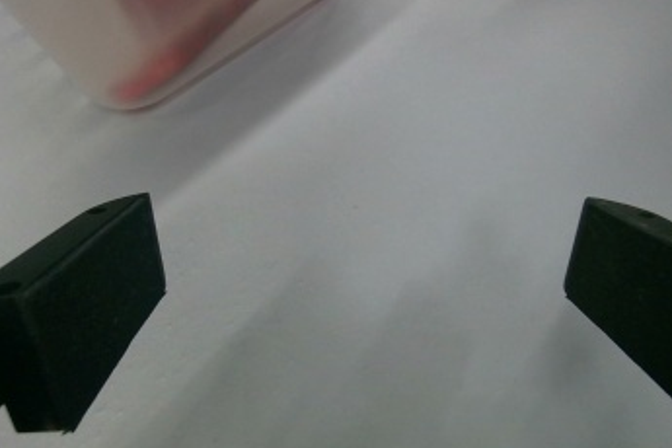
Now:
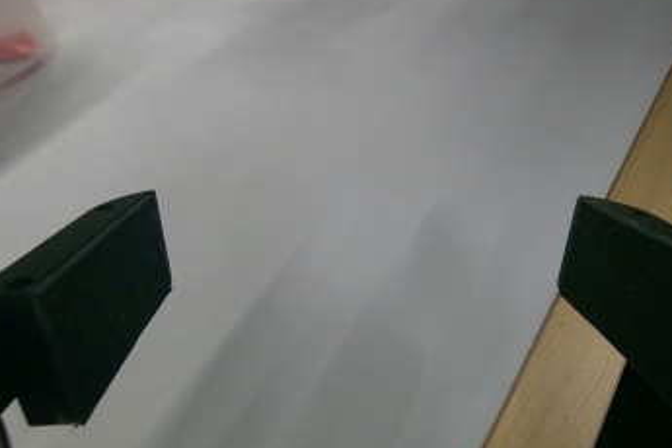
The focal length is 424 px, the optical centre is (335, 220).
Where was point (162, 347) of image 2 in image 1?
[511, 223]
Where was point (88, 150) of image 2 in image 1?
[393, 58]
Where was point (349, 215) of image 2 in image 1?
[669, 118]
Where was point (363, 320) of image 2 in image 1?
out of view
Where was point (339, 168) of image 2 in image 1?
[647, 77]
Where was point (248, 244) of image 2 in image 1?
[570, 140]
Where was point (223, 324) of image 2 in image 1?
[564, 207]
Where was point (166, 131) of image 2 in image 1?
[461, 43]
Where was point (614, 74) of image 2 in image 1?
out of view
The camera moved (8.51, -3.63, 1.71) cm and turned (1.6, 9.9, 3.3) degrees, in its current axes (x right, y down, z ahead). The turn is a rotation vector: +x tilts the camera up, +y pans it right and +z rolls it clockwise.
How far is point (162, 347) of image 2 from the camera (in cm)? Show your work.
Same point in image 1: (511, 223)
Lens distortion: small
With the camera's turn undone = (511, 223) rotated by (-1.6, -9.9, -3.3) degrees = (430, 227)
Parallax in x = 430 - 162 = 268 px
Pixels from centre = 430 - 335 = 95 px
Depth = (focal length * move right - pixels from centre * move ahead) / parallax = (424 * 8.51 - 95 * 1.71) / 268 = (3608.24 - 162.45) / 268 = 3445.79 / 268 = 12.9 cm
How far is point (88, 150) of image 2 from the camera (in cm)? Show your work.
Same point in image 1: (393, 58)
Lens distortion: small
With the camera's turn undone = (393, 58) rotated by (-1.6, -9.9, -3.3) degrees = (310, 72)
Parallax in x = 310 - 88 = 222 px
Pixels from centre = 310 - 335 = -25 px
Depth = (focal length * move right - pixels from centre * move ahead) / parallax = (424 * 8.51 - (-25) * 1.71) / 222 = (3608.24 - (-42.75)) / 222 = 3650.99 / 222 = 16.4 cm
